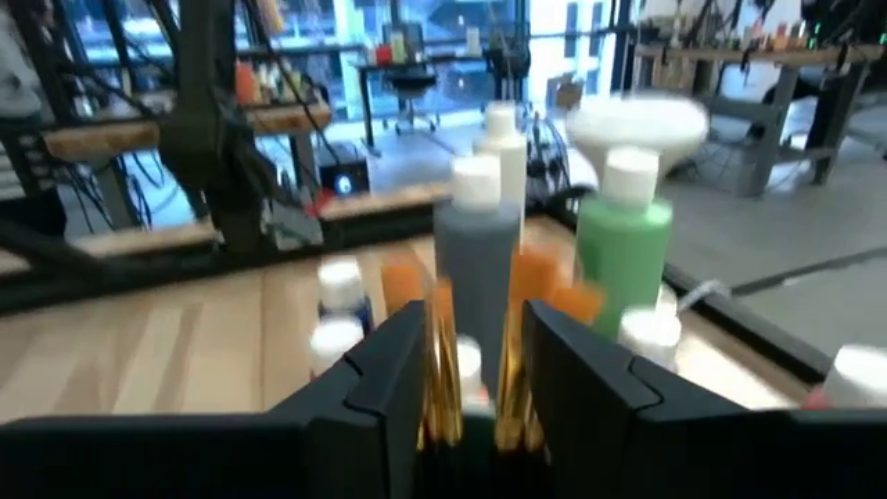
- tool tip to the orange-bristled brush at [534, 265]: 24 mm.
